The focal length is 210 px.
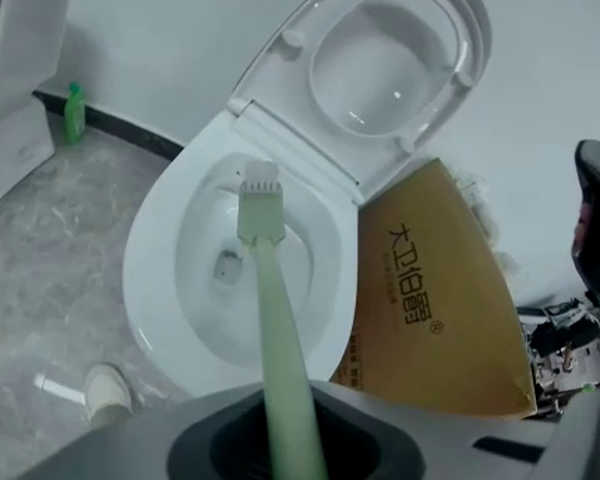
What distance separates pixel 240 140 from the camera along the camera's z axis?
366 mm

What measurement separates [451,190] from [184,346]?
29.64 inches

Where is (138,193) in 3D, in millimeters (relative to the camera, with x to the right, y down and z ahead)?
(-530, -177, 599)

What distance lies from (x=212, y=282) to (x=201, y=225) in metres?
0.133

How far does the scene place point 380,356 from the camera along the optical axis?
19.79 inches

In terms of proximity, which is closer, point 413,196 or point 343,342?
point 343,342

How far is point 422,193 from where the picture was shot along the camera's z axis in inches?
26.24

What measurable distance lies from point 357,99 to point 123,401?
32.47 inches

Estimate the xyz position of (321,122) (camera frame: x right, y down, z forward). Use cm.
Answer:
(4.4, -23.6, 40.5)

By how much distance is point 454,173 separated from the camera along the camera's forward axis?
664 millimetres

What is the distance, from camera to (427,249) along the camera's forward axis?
55.6cm

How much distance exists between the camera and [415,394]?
0.382 m

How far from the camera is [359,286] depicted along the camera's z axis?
687mm

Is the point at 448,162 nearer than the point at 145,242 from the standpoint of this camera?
No

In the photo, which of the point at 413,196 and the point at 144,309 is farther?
the point at 413,196

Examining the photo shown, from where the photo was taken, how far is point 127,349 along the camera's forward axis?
36.8 centimetres

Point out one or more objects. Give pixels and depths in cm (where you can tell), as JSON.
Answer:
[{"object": "brown cardboard box", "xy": [430, 300], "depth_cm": 47.7}, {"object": "lid", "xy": [395, 56]}, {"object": "shoe", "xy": [109, 391], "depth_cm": 27.2}, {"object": "bowl", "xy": [151, 300], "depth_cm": 15.1}, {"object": "small green bottle", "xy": [74, 112]}]

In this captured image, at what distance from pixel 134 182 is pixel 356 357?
92.9cm
